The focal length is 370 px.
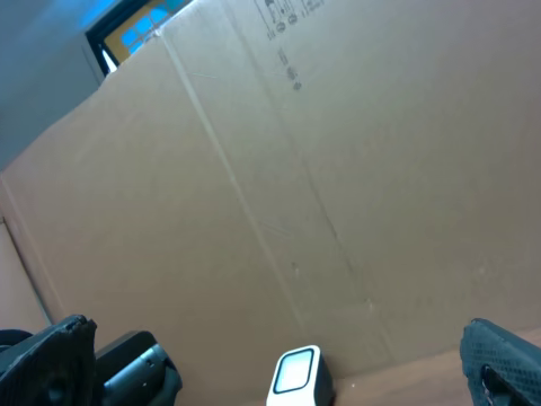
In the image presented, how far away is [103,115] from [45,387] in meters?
0.832

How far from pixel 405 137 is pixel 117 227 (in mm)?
651

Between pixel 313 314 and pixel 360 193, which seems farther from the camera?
pixel 313 314

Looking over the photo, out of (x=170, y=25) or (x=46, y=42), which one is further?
(x=46, y=42)

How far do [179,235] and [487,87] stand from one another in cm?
62.3

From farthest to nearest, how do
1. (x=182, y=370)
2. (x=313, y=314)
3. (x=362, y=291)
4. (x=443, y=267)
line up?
1. (x=182, y=370)
2. (x=313, y=314)
3. (x=362, y=291)
4. (x=443, y=267)

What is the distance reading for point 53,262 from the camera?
3.184ft

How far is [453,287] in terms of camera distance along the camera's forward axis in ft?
1.914

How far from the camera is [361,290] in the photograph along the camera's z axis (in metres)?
0.645

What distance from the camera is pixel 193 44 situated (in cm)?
69.7

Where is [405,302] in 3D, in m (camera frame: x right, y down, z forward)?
(0.232, 0.172, 0.618)

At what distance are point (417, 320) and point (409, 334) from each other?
1.16 inches

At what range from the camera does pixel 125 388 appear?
297mm

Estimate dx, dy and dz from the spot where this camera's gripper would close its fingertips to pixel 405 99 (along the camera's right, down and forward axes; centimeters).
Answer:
(20.9, -19.8, 47.2)

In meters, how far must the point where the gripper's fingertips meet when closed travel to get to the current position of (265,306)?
0.655

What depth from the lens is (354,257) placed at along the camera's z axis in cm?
64.1

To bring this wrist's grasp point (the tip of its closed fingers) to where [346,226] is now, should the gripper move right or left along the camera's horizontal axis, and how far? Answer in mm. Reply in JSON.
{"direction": "right", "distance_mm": 130}

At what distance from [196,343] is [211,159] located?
16.10 inches

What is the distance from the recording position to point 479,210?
0.551 m

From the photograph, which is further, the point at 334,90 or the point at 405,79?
the point at 334,90

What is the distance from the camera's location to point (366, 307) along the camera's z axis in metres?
0.646

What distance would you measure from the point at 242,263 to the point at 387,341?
305 millimetres

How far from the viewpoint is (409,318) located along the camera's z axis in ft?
2.031

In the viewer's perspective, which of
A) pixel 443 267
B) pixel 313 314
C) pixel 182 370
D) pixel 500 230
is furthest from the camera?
pixel 182 370

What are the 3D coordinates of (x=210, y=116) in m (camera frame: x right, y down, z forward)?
(-0.115, -0.166, 0.708)

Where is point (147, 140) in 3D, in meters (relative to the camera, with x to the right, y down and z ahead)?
(-0.257, -0.131, 0.777)

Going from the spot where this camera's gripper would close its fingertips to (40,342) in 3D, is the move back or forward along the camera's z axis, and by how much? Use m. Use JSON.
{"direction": "back", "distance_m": 0.017}
